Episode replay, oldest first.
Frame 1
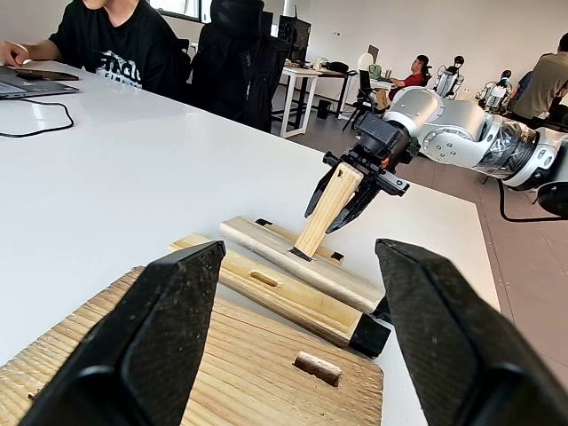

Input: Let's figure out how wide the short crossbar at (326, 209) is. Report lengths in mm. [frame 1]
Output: 24
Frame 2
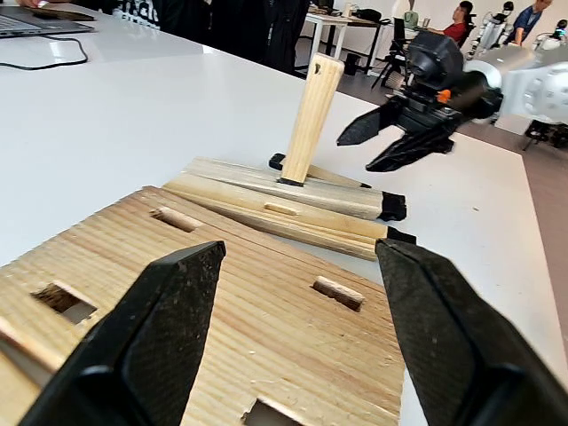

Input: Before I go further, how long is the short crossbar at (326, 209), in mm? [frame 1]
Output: 105
